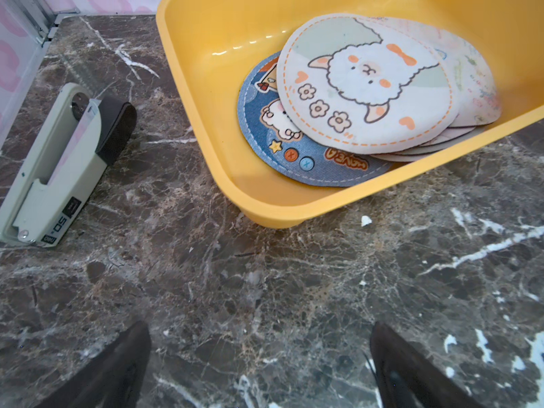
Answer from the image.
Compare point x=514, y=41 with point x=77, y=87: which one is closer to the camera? point x=77, y=87
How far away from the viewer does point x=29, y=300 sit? 17.4 cm
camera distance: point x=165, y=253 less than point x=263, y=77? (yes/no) yes
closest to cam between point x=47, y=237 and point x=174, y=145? point x=47, y=237
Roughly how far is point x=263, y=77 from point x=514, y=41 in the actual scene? 26.5 cm
